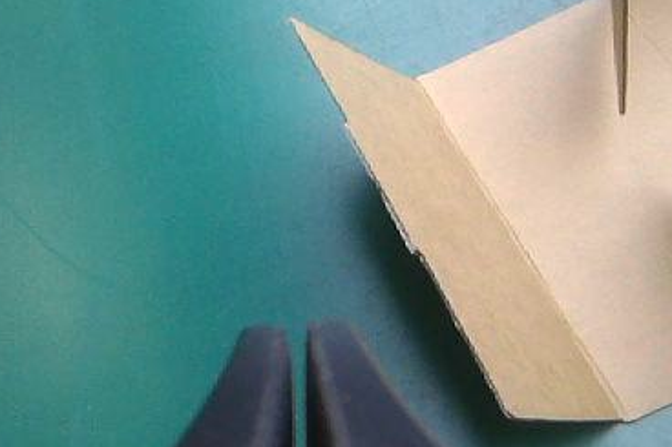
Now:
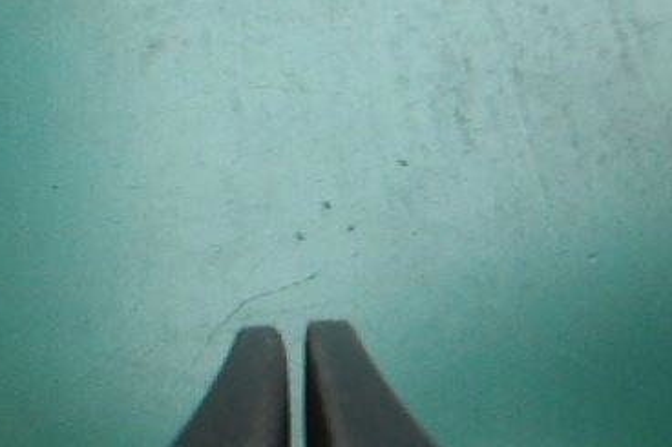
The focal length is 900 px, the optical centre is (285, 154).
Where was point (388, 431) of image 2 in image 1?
on the gripper
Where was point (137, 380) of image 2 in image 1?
[328, 257]
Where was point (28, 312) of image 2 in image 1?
[258, 225]
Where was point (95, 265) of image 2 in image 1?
[297, 194]
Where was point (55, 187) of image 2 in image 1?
[269, 153]
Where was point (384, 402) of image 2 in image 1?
on the gripper
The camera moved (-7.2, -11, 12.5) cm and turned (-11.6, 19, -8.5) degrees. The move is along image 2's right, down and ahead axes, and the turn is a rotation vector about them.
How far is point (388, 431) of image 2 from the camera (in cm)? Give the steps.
In image 1: it moves with the camera, so can't triangulate
Depth by eye ≈ 8.8 cm
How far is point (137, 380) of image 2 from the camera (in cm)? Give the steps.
In image 1: (328, 257)
Lens distortion: small
With the camera's turn undone = (328, 257) rotated by (11.6, -19, 8.5) degrees = (20, 56)
Parallax in y = 56 - 380 = -324 px
Pixels from centre = 56 - 154 = -98 px
Depth = (focal length · move down - pixels from centre · move ahead) / parallax = (900 · (-11) - (-98) · 12.5) / (-324) = (-9900 - (-1225)) / (-324) = -8675 / (-324) = 26.8 cm
